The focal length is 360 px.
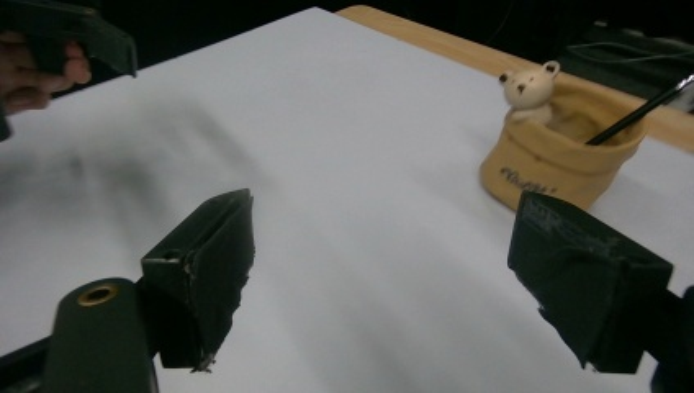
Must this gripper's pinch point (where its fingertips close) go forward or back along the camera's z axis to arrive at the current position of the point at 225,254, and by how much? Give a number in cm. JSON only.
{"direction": "back", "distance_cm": 3.7}

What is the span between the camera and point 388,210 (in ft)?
0.924

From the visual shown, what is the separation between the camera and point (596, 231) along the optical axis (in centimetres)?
7.1

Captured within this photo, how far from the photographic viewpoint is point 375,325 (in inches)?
8.64

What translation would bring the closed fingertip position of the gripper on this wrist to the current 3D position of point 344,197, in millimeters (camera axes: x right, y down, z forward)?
(-10, -6, 183)

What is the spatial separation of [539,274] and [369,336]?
0.151m

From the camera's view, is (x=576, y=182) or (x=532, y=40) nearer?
(x=576, y=182)

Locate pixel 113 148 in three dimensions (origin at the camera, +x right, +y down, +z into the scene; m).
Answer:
(-0.242, -0.050, 0.368)

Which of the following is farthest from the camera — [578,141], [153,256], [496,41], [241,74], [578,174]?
[496,41]

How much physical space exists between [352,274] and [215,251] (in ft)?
0.595

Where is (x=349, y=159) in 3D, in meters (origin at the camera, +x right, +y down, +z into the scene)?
(0.003, -0.033, 0.327)

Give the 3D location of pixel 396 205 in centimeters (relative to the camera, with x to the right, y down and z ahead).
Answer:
(4.0, 0.8, 28.5)

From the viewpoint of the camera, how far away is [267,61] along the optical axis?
0.475m

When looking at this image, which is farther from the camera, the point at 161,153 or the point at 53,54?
the point at 161,153

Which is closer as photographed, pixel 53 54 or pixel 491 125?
pixel 53 54

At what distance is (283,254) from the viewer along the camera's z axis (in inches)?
10.27

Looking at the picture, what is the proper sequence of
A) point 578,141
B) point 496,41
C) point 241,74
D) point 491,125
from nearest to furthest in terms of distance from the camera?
1. point 578,141
2. point 491,125
3. point 241,74
4. point 496,41

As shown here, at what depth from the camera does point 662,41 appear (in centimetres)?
164.4

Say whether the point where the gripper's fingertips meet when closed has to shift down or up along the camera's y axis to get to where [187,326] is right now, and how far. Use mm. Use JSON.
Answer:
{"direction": "down", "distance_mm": 18}

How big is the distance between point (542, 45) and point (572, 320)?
182.2cm

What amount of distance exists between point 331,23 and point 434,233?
1.363 feet

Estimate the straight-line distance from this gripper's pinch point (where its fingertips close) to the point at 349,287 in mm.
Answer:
137

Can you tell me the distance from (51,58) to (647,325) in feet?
1.064

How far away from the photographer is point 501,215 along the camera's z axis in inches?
10.61

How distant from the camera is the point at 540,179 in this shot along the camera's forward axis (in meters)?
0.233

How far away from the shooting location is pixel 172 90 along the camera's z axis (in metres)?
0.440

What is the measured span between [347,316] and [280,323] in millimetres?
43
